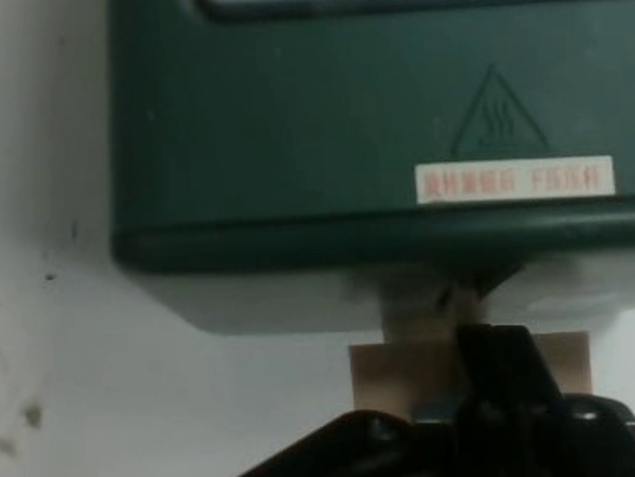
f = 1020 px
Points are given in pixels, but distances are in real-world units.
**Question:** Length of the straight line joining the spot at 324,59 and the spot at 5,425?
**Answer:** Roughly 7.6in.

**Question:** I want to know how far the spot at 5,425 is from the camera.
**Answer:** 12.1in from the camera.

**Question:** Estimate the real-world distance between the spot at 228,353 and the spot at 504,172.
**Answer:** Roughly 6.6in in a straight line.

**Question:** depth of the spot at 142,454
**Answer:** 12.0in, roughly.

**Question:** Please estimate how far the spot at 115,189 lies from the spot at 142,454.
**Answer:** Just about 6.3in.

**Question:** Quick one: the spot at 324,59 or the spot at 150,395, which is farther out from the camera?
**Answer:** My answer is the spot at 150,395.

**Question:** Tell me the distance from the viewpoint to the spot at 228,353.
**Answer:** Its depth is about 12.2in.

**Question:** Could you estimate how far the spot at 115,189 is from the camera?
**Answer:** It's about 6.4in away.

